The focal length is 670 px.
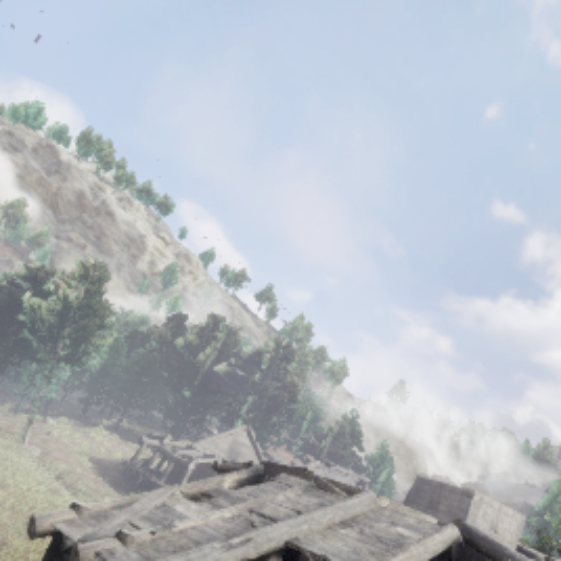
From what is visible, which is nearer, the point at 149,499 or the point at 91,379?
the point at 149,499

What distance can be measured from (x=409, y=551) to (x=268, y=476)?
6.86 m

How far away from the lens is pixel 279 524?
13.5 metres

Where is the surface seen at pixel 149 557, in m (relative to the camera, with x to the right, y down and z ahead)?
(-2.57, 5.61, 12.99)

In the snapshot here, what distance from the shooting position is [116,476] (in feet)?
166

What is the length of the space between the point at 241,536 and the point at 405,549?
3.30m

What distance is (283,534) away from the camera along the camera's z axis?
43.9ft

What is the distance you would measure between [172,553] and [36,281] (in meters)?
42.3

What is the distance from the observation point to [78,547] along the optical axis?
43.5 feet

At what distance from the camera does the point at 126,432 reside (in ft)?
233

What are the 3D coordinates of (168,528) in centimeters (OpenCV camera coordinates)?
(-238, 547, 1417)

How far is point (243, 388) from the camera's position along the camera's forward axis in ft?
225

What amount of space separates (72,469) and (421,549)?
3828cm

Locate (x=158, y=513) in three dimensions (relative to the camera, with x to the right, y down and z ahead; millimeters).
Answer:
(-2851, 5645, 15580)

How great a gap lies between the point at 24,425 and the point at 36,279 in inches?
456

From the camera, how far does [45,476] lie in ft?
107

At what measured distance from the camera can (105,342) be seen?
54.2 m

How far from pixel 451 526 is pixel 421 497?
24347mm

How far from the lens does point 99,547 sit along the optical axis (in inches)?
528
